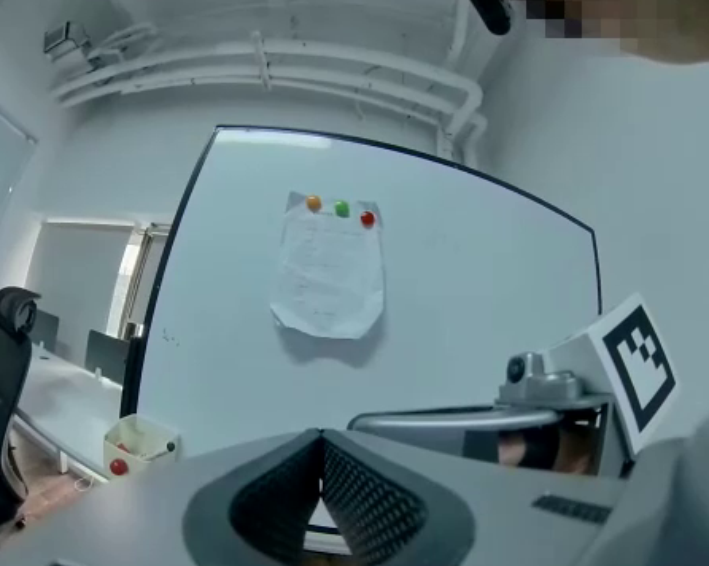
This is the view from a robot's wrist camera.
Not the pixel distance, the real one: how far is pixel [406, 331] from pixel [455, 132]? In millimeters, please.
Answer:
Around 1582 millimeters.
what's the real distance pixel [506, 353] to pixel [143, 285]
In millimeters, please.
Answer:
Around 1815 millimeters.
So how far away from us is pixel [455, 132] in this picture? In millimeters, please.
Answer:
Around 1453 millimeters.
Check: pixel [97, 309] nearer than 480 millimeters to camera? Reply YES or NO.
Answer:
NO.
